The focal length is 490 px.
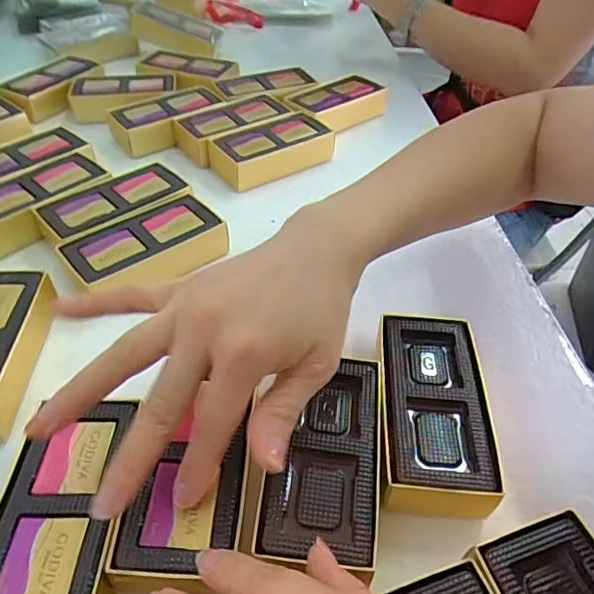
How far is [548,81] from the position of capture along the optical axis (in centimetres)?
64.7

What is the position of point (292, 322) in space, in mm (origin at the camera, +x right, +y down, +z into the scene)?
(-2, 11, 223)

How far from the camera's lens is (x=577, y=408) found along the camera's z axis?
31.0cm

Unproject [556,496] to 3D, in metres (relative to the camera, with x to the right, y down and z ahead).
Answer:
(0.142, 0.110, 0.271)

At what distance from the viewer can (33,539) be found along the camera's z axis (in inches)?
8.70

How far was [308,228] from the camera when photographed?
0.841 ft

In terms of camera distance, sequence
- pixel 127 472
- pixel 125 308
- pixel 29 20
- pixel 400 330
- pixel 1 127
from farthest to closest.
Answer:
pixel 29 20 > pixel 1 127 > pixel 400 330 > pixel 125 308 > pixel 127 472

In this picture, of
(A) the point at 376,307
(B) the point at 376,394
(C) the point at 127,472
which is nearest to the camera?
(C) the point at 127,472

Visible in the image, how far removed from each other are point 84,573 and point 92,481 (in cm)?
4.1

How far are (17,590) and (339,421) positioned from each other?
6.44 inches

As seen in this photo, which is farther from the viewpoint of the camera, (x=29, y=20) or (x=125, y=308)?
(x=29, y=20)

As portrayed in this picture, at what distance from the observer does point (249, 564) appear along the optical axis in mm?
198

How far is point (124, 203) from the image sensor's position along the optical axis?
401 mm

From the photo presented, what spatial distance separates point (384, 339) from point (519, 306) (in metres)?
0.131

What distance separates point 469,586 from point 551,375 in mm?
166

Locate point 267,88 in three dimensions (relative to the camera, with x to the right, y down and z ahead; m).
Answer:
(-0.033, -0.234, 0.553)

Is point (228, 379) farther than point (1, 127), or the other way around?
point (1, 127)

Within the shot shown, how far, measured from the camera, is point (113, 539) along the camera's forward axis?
21.9 cm

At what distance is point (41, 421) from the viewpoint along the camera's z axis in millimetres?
210

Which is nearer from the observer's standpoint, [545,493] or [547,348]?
[545,493]

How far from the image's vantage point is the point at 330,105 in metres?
0.535

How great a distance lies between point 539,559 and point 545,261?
74.8 centimetres

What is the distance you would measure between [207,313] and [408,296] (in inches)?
7.92
